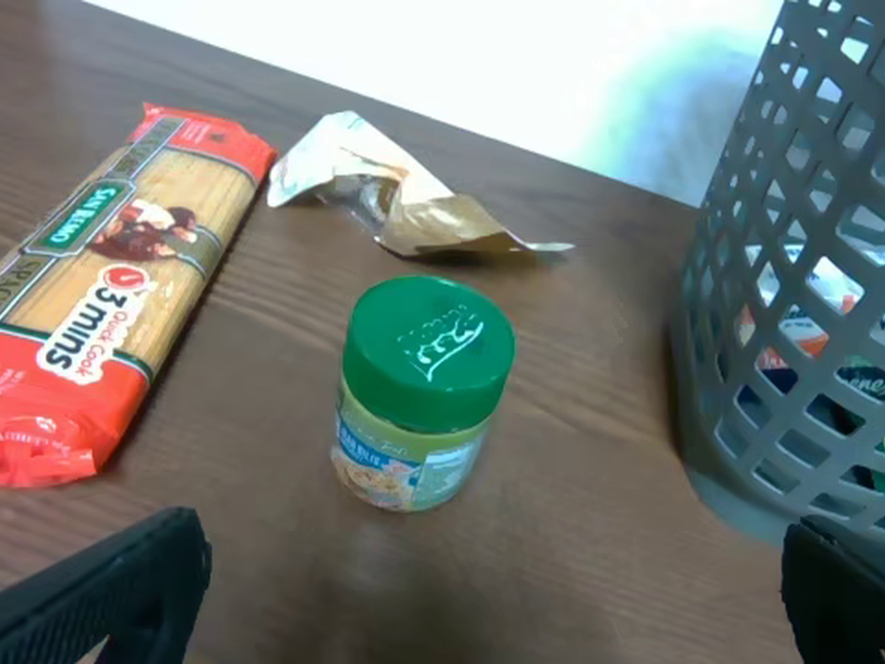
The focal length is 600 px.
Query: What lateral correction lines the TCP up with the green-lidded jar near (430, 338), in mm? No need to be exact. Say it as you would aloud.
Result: Left twenty-four millimetres
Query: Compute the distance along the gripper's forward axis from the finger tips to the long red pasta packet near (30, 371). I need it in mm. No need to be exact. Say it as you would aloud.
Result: One hundred thirty-one millimetres
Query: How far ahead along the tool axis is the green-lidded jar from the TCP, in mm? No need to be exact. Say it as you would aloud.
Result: One hundred thirty-three millimetres
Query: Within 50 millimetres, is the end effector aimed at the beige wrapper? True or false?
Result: False
